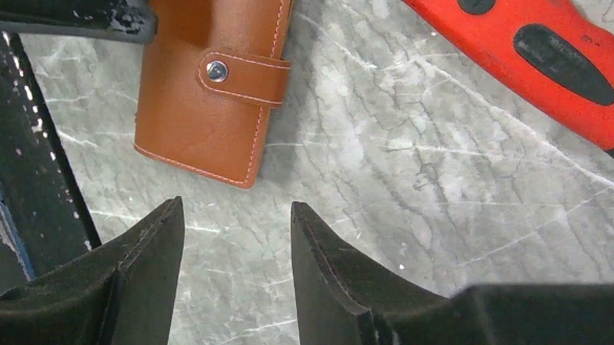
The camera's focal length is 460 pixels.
Say someone nudges the brown wallet straight toward the middle of the picture. Would it slide left or right?
A: left
B: right
B

If arms enter from the left and right edges of the photo and the nearer arm always does the grasp, should the left arm take the brown wallet?
A: yes
B: no
A

